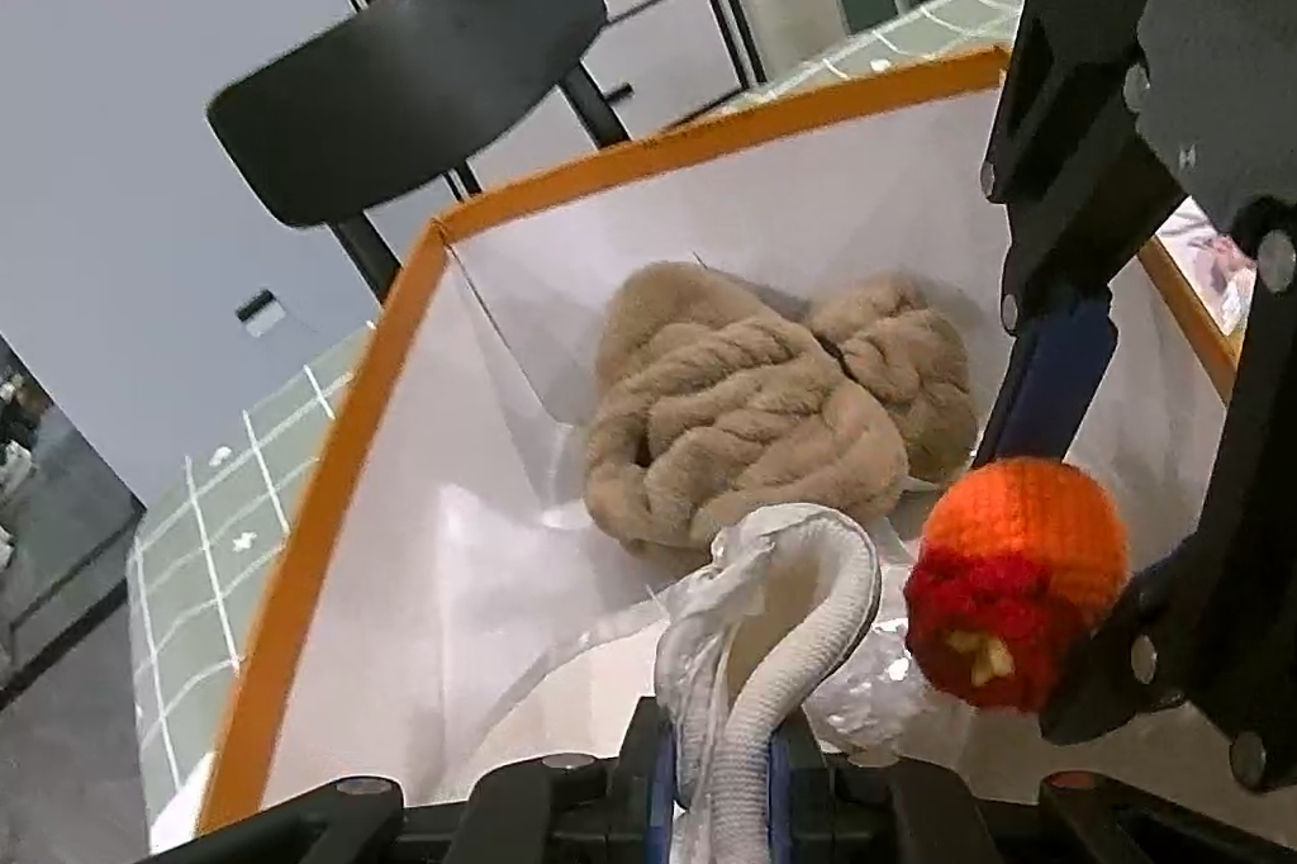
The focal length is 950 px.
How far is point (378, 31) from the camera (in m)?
0.75
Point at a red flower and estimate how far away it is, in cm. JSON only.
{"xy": [1025, 577], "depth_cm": 14.8}
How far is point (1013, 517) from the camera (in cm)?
15.5
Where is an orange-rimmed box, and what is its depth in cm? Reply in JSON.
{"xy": [322, 475], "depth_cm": 22.7}
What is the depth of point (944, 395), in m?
0.28
